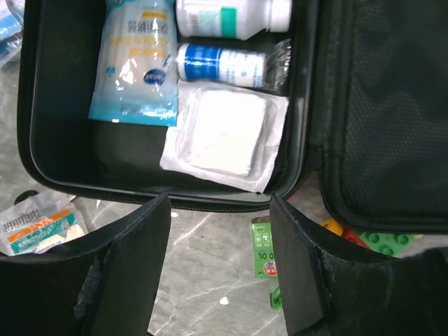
Operator: Hey, how would you shift the white bottle seen at x=229, y=19 so it ends up where the blue packet seen at x=136, y=87 is? Use the camera's left/right, up/down and forward/back.
a. 9.4cm right, then 4.9cm up, then 3.6cm forward
b. 9.4cm left, then 4.9cm up, then 3.6cm forward
c. 9.4cm right, then 4.9cm down, then 3.6cm forward
d. 9.4cm left, then 4.9cm down, then 3.6cm forward
Robot: d
Operator: Image-space vertical direction needed to move the white bottle onto the medicine kit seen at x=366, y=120: up or down?
a. down
b. up
Robot: a
Operator: With the medicine kit as reference, select right or left: where is the white packet seen at x=225, y=140 in the image?
a. left
b. right
Robot: a
Operator: The medicine kit is staying where it is; to get the blue packet seen at x=136, y=87 there, must it go farther from the camera or closer to it?
a. closer
b. farther
Robot: a
Operator: On screen, must the white bottle move down or up to reach the white packet seen at x=225, y=140?
a. down
b. up
Robot: a
Operator: Is the gripper opening of 20cm too narrow to fit around the white packet seen at x=225, y=140?
a. No
b. Yes
Robot: a
